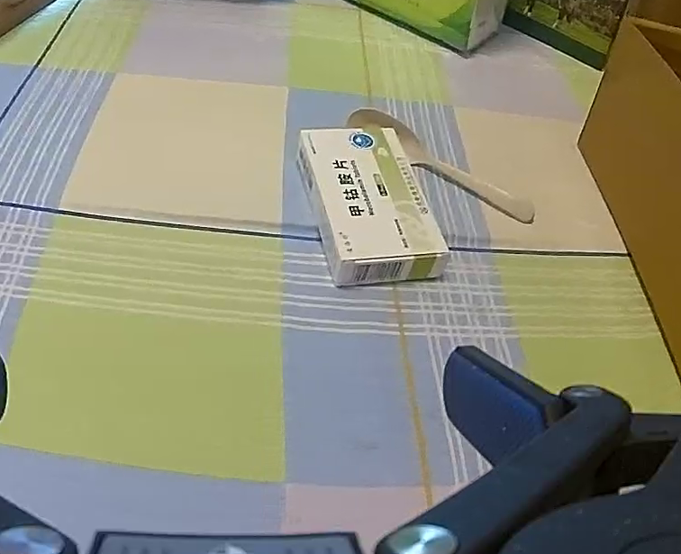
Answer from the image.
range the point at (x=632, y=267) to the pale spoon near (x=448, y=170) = 15.9 centimeters
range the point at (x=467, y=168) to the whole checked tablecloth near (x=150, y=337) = 28.1 centimeters
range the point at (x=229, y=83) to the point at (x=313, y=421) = 31.4 centimeters
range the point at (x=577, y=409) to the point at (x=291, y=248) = 33.1 centimeters
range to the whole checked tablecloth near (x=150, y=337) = 35.3 centimeters
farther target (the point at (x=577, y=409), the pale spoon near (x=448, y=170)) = the pale spoon near (x=448, y=170)
